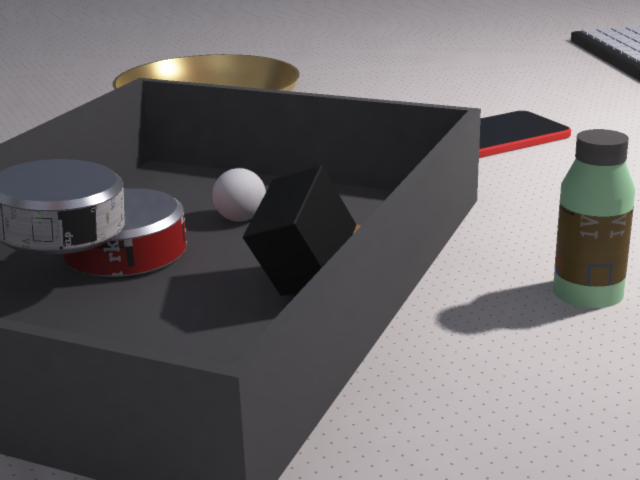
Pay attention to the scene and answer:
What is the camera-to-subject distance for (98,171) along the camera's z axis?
2.137 ft

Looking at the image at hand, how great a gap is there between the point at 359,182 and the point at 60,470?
0.393 metres

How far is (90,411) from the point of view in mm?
459

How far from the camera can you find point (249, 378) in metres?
0.426

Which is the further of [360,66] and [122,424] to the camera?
[360,66]

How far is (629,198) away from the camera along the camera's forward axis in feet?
1.945

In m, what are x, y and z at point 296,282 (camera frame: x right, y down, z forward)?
(-0.015, 0.026, 0.620)

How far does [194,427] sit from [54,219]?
21.6cm

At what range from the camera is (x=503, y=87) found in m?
1.068

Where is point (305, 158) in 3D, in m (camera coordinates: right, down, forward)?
(-0.012, -0.067, 0.818)

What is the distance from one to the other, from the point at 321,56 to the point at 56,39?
1.247 feet

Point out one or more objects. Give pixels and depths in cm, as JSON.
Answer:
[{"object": "box", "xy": [298, 228], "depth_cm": 59.2}]

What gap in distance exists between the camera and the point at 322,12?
1451 mm

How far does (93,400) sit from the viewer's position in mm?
456

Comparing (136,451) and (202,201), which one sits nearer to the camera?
(136,451)

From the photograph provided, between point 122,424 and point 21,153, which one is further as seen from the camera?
point 21,153

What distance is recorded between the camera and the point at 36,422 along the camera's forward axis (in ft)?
1.565

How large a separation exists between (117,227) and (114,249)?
23 mm
